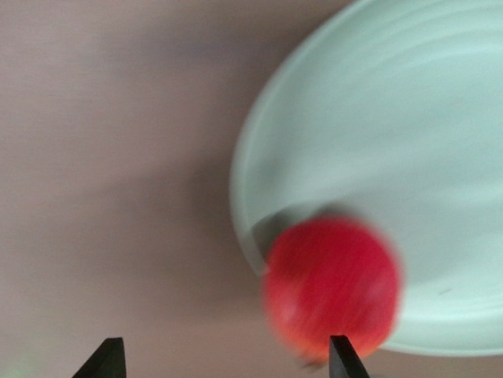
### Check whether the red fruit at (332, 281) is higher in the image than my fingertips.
yes

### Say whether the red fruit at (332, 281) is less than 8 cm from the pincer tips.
yes

